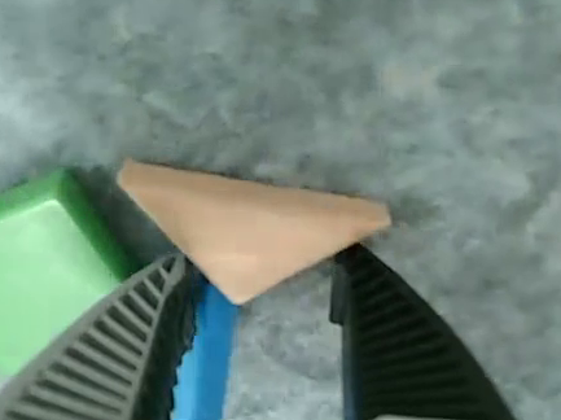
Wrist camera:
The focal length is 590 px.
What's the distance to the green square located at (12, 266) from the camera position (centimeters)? 10.2 centimeters
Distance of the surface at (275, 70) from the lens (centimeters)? 9.6 centimeters
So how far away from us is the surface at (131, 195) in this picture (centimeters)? 9.9 centimeters
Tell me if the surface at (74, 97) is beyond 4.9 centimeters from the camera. yes
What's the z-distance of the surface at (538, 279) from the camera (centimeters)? 13.2 centimeters
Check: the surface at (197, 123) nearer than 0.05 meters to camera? no
